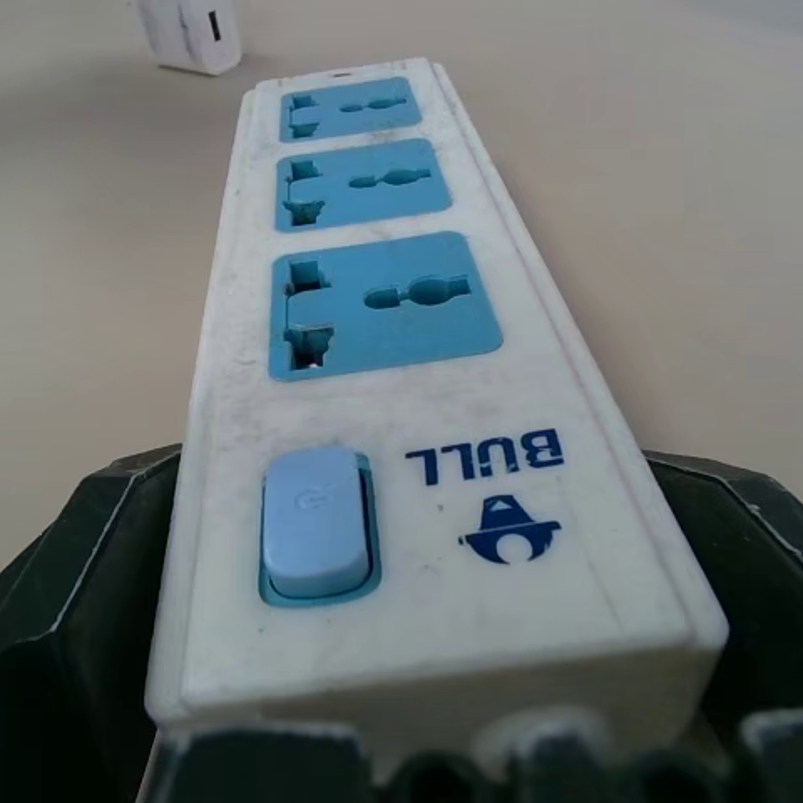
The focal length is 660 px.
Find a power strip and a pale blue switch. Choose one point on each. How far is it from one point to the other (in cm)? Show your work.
Power strip: at (405, 410), depth ~ 7.8 cm
Pale blue switch: at (317, 556), depth ~ 6.4 cm
Offset in the image plane ~ 1.7 cm
Depth offset = 7.8 - 6.4 = 1.4 cm
Distance = sqrt(offset in the image plane**2 + depth offset**2) = sqrt(1.7**2 + 1.4**2) = 2.2 cm
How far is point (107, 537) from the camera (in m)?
0.066
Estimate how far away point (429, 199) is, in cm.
11.7
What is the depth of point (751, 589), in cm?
6.3
